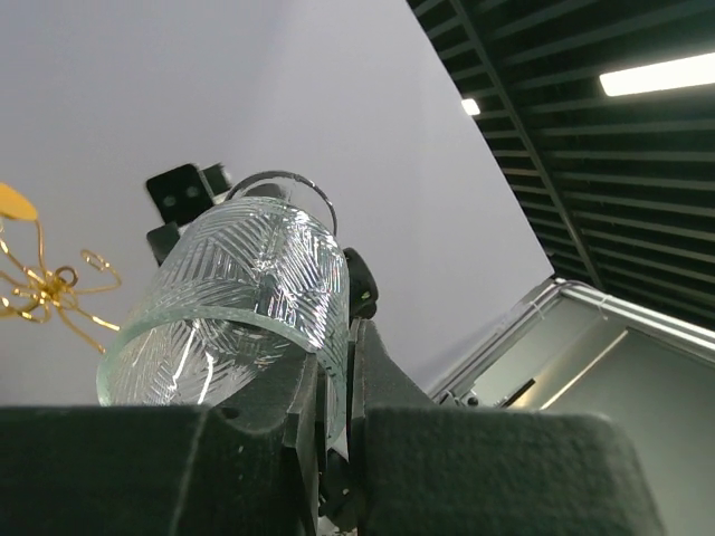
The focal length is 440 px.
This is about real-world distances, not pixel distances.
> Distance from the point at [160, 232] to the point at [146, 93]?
~18.9 in
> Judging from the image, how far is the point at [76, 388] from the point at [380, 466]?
~34.4 in
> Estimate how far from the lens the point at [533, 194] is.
~119.4 in
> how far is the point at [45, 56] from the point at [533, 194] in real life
~115.4 in
